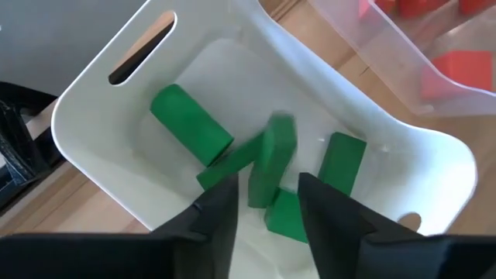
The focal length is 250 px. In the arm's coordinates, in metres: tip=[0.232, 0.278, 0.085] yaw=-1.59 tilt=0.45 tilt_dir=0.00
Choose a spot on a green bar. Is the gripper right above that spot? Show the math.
Green bar: at (270, 158)
Where the gripper would land: (265, 179)
Gap right in the picture ≈ 0.003 m
Gap up in the picture ≈ 0.014 m
Picture right, in the arm's axes = (cos(yaw), sin(yaw)) = (cos(-1.59), sin(-1.59)) = (-0.019, -1.000)
Picture up, in the arm's axes = (-sin(yaw), cos(yaw)) = (1.000, -0.019)
Move = gap right × picture right + gap up × picture up = 0.003 × (-0.019, -1.000) + 0.014 × (1.000, -0.019) = (0.014, -0.003) m
New position = tip + move = (0.232, 0.278) + (0.014, -0.003) = (0.246, 0.275) m
Length of the move = √(0.014² + (-0.003)²) = 0.014 m
Lined up (within 0.02 m)? 0.014 < 0.02, so yes
